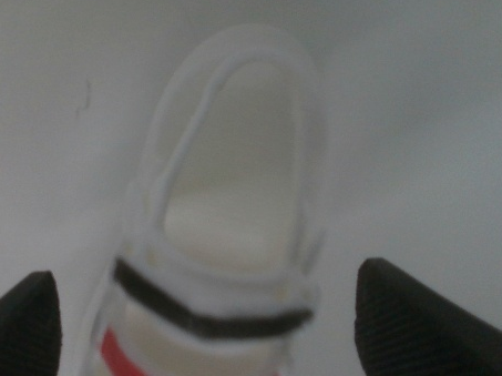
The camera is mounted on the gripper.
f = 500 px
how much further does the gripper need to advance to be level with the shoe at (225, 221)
1.2 in.
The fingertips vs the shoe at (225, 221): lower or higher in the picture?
Lower.
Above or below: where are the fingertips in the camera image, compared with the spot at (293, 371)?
Above.
